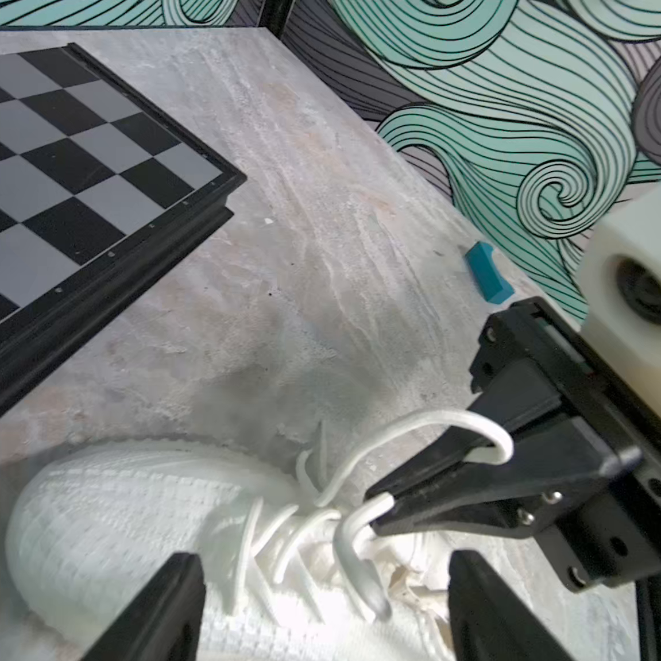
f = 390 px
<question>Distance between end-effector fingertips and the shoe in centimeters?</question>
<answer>8.0 centimetres.</answer>
